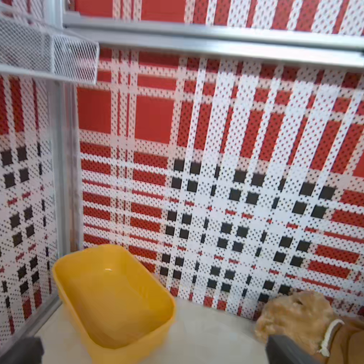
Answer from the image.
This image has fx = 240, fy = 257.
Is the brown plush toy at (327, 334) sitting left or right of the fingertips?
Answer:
right
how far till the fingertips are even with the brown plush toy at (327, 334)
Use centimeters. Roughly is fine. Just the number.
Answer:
19
